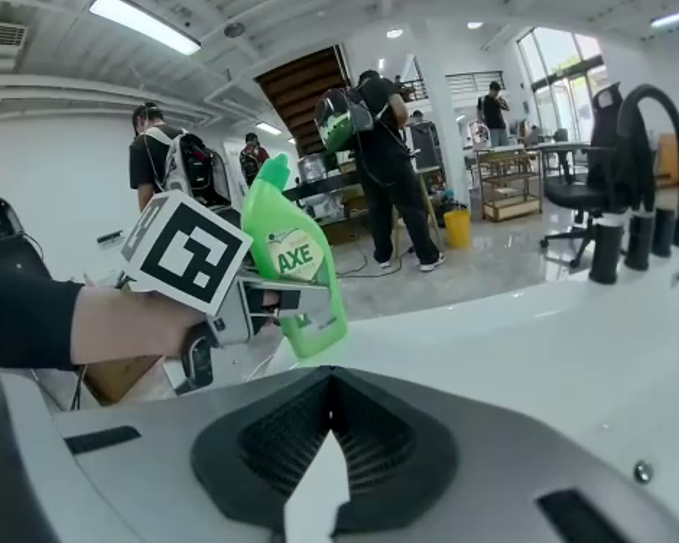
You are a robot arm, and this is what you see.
**Question:** Point (343,234) — depth? Tell me briefly.
**Answer:** Depth: 2.76 m.

**Question:** Point (369,269): how much farther than point (405,194)? Tell me briefly.
**Answer:** Close to 0.44 m.

**Question:** Of point (387,210) and point (214,215), which sits deeper in the scene? Answer in a sentence.
**Answer:** The more distant is point (387,210).

